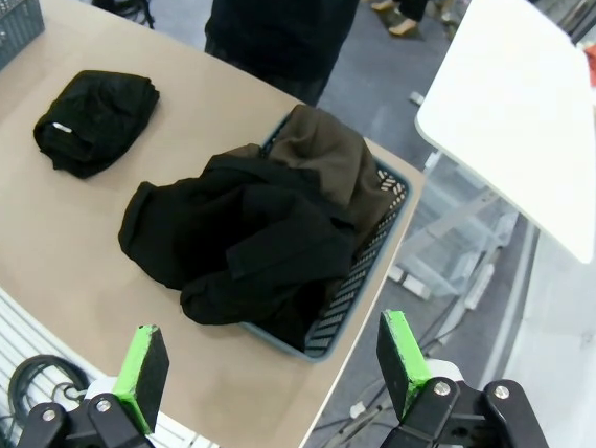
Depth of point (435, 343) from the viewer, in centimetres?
Roughly 155.8 cm
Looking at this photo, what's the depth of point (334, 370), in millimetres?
Roughly 552 mm
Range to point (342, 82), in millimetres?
Roughly 1963 mm
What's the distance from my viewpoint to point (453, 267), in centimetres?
Roughly 170.5 cm
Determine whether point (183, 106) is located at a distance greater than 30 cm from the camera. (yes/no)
Yes
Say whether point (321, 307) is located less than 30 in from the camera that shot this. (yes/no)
Yes
